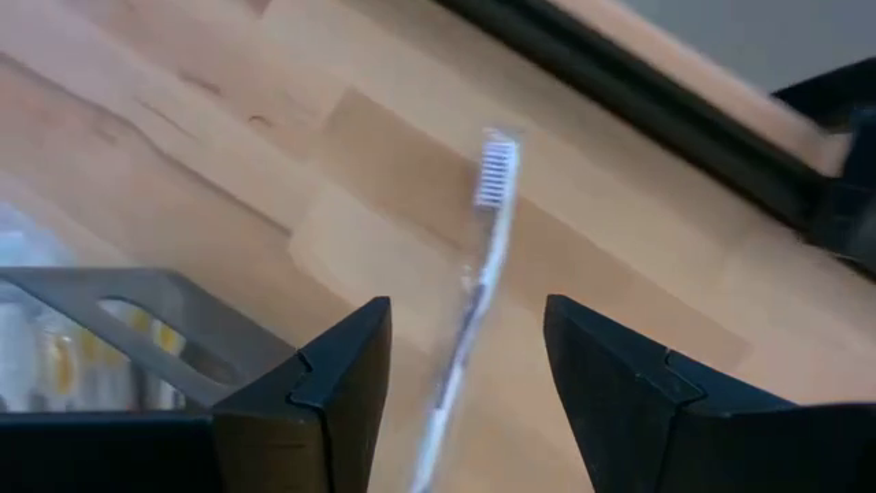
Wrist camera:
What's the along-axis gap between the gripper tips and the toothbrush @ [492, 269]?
Approx. 92 millimeters
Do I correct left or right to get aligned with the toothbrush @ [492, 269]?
Right
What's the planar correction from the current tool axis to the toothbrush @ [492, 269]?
Right: 15 millimeters; down: 28 millimeters
